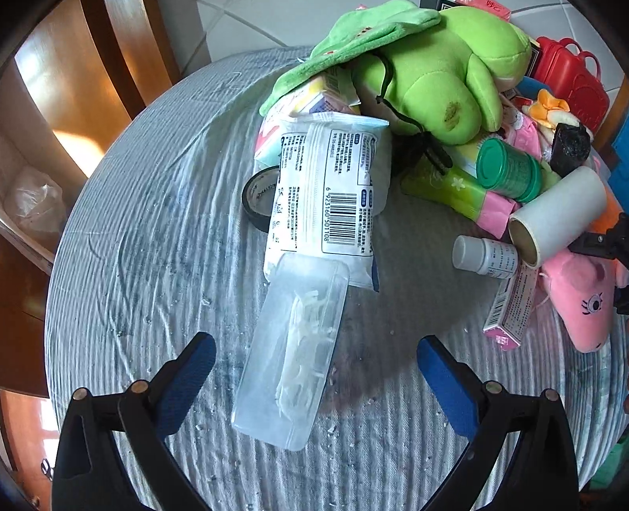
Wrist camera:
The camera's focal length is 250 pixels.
(1) The point at (220, 349) and the point at (159, 383): distance, in cm? Say it as you would aloud.
Solution: eight centimetres
(2) The point at (158, 99) and the point at (386, 261): distance, in cm? Say it as you would aloud.
Solution: forty-eight centimetres
(3) The point at (469, 93) and the point at (500, 167): distance, in cm? Say it as you would aloud.
Solution: seven centimetres
(4) how far behind the point at (159, 383), depth-wise, is the point at (158, 99), in cm? Say it as you would aloud.
Solution: twenty-six centimetres
(5) Estimate the distance from the camera to the point at (280, 194). [cm] Say it as you would aloud.
Solution: fourteen centimetres
